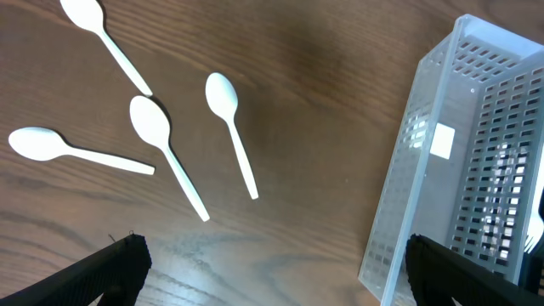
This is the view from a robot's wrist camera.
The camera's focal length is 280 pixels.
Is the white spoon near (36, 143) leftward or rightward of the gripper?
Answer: left
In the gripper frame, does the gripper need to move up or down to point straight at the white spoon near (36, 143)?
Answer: down
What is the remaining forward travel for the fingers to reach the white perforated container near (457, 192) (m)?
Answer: 0.242 m
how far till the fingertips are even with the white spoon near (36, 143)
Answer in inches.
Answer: 8.6 in
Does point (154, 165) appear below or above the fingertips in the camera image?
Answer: above
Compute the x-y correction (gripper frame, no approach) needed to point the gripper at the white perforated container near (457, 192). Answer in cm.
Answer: 25.1 cm right and 14.0 cm down
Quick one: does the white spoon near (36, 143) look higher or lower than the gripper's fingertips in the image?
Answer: higher
